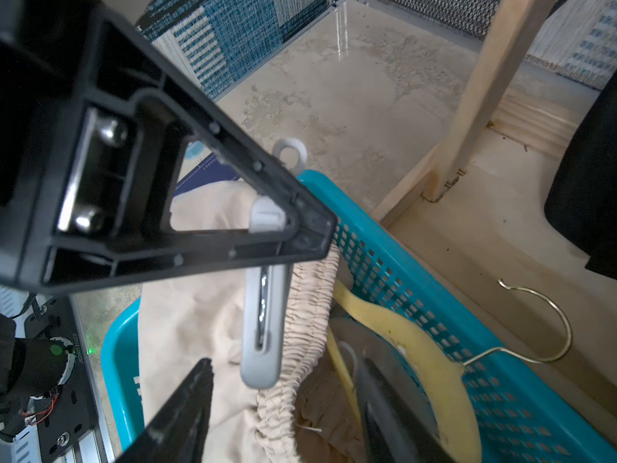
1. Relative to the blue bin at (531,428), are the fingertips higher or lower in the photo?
The fingertips are higher in the photo.
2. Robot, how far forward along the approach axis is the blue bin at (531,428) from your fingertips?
In the pointing direction, the distance still to close between the jaws and the blue bin at (531,428) is 3.8 cm.
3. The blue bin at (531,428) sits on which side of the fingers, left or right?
With the gripper as reference, the blue bin at (531,428) sits to the right.
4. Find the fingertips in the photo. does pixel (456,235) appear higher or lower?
Pixel (456,235) is higher in the photo.
